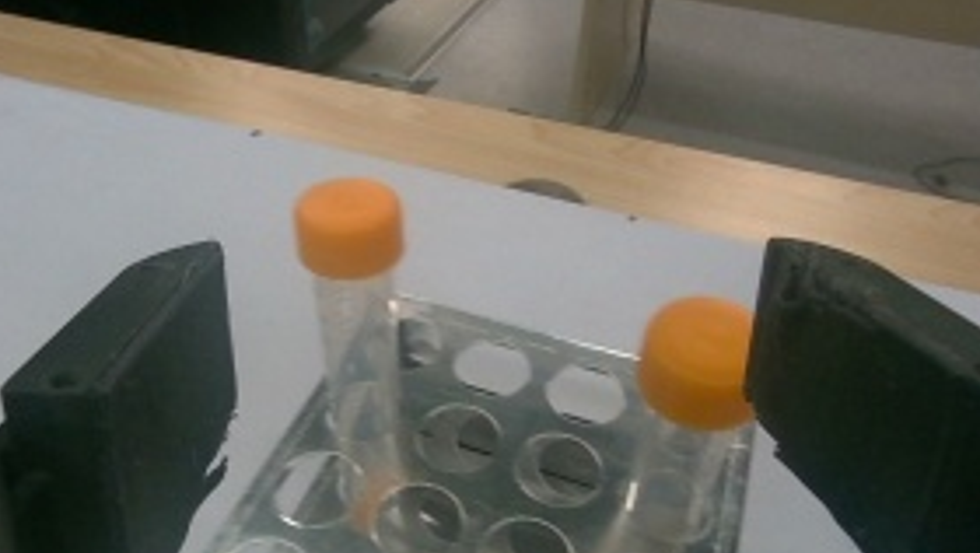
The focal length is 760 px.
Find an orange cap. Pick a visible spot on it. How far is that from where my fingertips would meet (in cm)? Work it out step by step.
Where the fingertips would meet: at (496, 356), depth ≈ 11.2 cm
Orange cap: at (698, 337), depth ≈ 12.1 cm
Ahead = object depth − fingertip depth = 12.1 − 11.2 = 0.9 cm
Right of the fingertips ≈ 3.3 cm
Down from the fingertips ≈ -0.2 cm
Total distance = √(ahead² + right² + down²) = √(0.9² + 3.3² + (-0.2)²) = 3.4 cm
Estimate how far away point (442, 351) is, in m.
0.193
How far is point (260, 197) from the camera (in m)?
0.363
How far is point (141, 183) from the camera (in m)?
0.372
